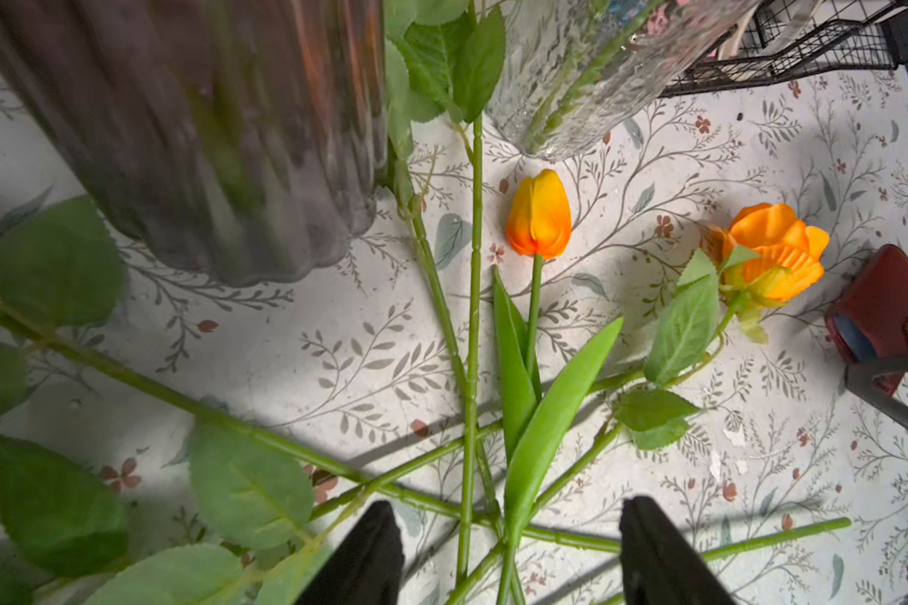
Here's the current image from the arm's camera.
<question>Homework: in the wrist camera image, how far above or below the gripper axis is the orange tulip at column 538, row 221? In centimeters, please.</question>
<answer>Up 1.6 cm.</answer>
<question>How far ahead of your fingertips is the orange tulip at column 538, row 221, counting only the way the gripper faces?
A) 14.0 cm
B) 29.0 cm
C) 3.3 cm
D) 6.8 cm</question>
<answer>A)</answer>
<question>Report the depth value at the stem at column 538, row 260.
A) 11.9 cm
B) 22.0 cm</question>
<answer>B)</answer>
<question>How far is the stem at column 538, row 260 displaced sideways from the gripper fingers? In centimeters, please.</question>
<answer>Right 1.7 cm.</answer>
